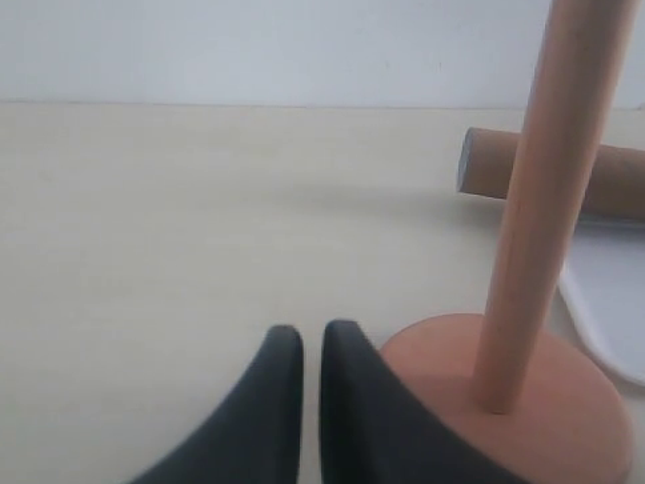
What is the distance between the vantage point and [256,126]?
0.632m

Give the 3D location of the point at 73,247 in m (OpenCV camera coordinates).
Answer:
(-0.174, 0.004, 0.457)

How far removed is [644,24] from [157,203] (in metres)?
0.489

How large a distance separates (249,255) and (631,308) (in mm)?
247

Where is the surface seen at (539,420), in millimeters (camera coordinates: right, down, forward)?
(102, 84, 317)

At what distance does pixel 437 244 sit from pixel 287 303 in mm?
126

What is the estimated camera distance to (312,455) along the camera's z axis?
0.325 meters

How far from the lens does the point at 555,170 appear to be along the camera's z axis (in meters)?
0.240

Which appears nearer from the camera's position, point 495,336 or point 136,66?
point 495,336

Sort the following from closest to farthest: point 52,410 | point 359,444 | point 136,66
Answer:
point 359,444
point 52,410
point 136,66

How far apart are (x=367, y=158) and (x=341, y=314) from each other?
0.703 ft

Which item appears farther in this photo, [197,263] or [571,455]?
[197,263]

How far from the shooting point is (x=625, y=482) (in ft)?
1.012

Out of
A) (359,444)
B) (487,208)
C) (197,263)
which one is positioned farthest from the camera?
(487,208)

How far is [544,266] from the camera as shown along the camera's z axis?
0.849ft

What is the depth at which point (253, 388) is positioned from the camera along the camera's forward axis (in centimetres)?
9.1

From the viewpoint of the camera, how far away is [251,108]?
666 millimetres

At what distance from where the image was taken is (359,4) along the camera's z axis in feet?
2.020

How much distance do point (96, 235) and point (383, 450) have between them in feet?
1.416

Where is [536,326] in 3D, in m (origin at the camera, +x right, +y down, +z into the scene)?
(0.090, 0.035, 0.281)

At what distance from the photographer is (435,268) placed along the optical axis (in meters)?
0.448

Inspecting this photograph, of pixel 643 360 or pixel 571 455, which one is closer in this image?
pixel 571 455

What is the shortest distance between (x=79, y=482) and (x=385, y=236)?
26.1 centimetres
